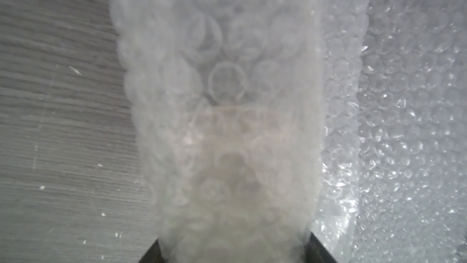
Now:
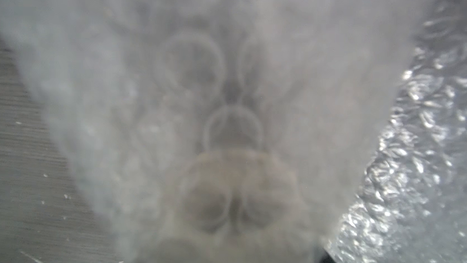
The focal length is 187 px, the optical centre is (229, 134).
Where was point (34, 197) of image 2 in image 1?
[81, 235]
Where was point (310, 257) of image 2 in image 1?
moved
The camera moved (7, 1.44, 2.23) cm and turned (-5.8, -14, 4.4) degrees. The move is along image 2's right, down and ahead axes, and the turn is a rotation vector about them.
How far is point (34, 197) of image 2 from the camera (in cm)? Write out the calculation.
Match in image 1: (81, 235)
Lens distortion: small, but non-square pixels can throw off triangulation
Depth by eye ≈ 12.3 cm
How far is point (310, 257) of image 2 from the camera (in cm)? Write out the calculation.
Match in image 1: it moved, so can't triangulate
Depth by eye ≈ 7.2 cm
